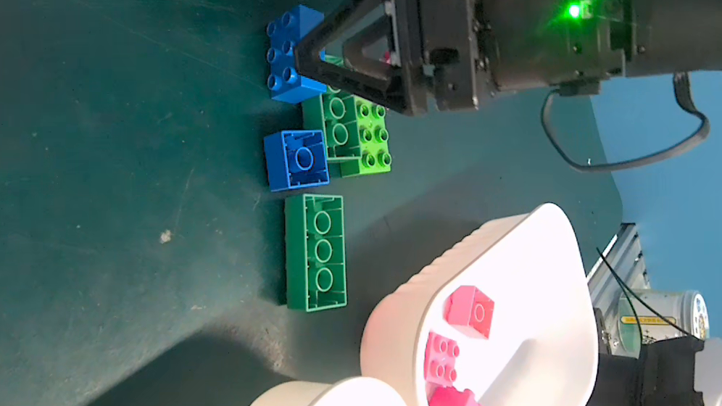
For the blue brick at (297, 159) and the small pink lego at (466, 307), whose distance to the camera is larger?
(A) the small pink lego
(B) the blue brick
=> A
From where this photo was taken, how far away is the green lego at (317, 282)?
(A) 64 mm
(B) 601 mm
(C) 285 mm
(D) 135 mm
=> C
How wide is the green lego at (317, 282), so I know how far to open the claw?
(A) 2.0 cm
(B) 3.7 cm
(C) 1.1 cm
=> B
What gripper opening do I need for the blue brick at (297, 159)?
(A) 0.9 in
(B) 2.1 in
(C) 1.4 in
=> C
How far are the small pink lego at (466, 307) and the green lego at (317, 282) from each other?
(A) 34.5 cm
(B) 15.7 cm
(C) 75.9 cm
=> B
